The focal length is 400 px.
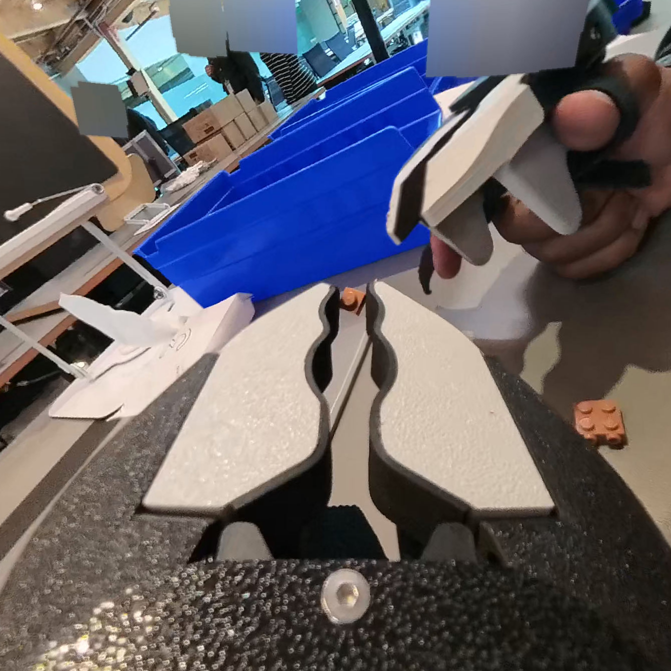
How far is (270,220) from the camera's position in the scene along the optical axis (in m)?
0.344

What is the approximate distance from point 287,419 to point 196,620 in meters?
0.035

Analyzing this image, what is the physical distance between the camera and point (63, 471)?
363 millimetres

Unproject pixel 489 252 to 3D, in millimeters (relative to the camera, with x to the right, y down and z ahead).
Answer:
(76, -41, 192)

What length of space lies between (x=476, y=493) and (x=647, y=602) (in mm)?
24

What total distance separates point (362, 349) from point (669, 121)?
7.81 inches

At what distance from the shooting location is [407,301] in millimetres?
113

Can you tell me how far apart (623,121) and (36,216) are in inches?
21.27

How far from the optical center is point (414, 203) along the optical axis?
0.150 m

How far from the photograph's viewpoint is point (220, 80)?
11.818 feet

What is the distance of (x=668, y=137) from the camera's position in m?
0.177

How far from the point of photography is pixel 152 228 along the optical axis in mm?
1746

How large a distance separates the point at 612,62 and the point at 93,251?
2427mm

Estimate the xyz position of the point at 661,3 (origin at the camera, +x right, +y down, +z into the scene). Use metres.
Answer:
(0.597, -0.607, 0.686)

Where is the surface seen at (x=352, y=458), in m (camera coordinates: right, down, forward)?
(0.010, 0.064, 0.214)

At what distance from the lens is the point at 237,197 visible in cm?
55.3

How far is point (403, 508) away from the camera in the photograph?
7.1 cm
